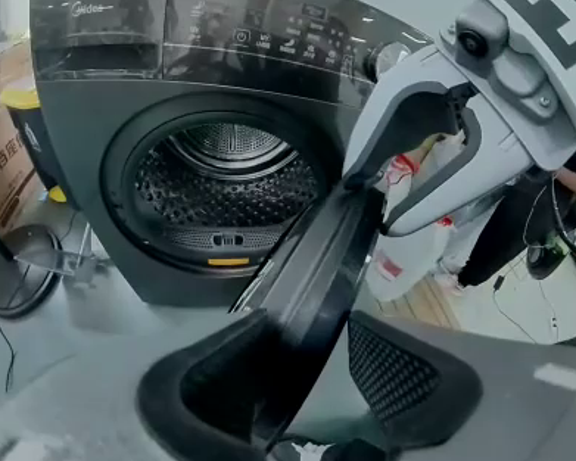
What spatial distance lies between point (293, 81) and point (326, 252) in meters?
0.231

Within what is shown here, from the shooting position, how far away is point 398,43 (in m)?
0.207

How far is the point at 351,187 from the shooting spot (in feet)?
0.529

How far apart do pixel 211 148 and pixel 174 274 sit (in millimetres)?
332

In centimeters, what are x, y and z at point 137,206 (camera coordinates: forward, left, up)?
(40.1, 30.0, 4.1)

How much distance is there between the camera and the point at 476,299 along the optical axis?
1.186 m

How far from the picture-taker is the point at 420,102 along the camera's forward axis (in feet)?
0.403

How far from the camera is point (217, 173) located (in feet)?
1.555

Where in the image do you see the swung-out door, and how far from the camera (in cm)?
(329, 251), 11.9 cm

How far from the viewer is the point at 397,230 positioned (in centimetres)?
13.4

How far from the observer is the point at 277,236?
57.3 centimetres

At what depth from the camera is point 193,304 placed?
2.323 ft

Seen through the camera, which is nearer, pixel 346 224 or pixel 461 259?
pixel 346 224

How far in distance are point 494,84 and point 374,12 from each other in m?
0.209

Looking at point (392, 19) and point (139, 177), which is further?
point (139, 177)

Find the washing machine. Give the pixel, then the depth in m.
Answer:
(124, 53), 0.176 m

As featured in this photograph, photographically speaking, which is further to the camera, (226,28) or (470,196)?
(226,28)

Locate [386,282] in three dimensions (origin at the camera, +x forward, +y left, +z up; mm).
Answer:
(887, -414, -226)

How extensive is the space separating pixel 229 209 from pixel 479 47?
1.701 ft
